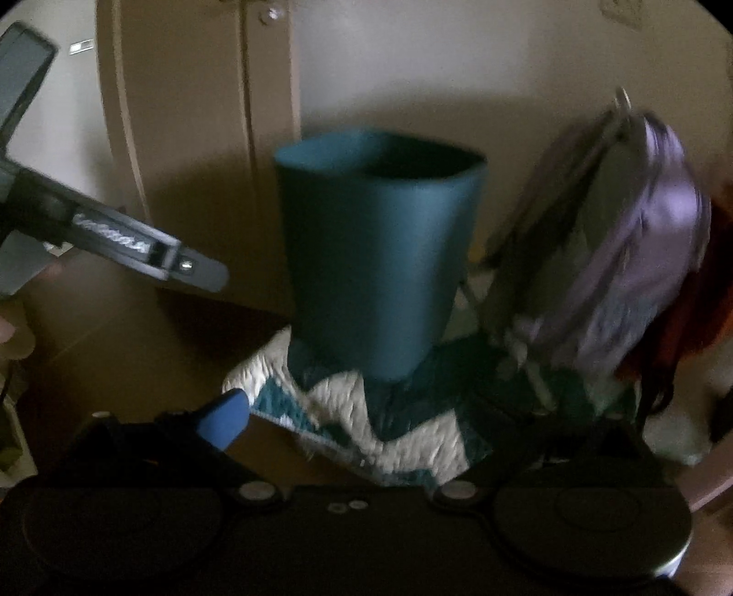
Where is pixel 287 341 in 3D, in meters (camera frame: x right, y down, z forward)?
(-0.114, 0.045, 0.512)

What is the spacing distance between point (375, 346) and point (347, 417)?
0.115 metres

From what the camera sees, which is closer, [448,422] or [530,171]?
[448,422]

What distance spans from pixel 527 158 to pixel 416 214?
0.457 metres

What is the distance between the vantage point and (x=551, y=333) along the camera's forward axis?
16.54 inches

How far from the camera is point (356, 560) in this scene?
4.1cm

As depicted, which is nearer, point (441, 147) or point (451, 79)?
point (441, 147)

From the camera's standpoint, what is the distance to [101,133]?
1.403 m

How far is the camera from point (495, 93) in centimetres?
53.2

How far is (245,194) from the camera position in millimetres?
852

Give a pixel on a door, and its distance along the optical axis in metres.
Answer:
(193, 115), 0.729 metres

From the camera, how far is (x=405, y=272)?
33.0 cm

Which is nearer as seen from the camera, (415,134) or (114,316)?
(415,134)

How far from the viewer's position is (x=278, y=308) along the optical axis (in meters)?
1.077

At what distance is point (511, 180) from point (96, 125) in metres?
2.167

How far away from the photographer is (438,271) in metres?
0.354

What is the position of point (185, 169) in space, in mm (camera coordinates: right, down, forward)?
(-516, -410, 848)

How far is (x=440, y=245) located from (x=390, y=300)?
0.078 meters
